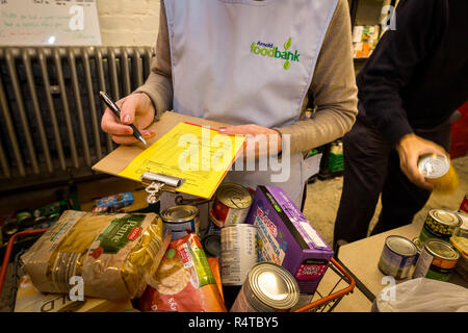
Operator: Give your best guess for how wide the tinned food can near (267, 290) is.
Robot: 7.1 centimetres
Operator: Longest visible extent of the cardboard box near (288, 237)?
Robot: 18.3 centimetres
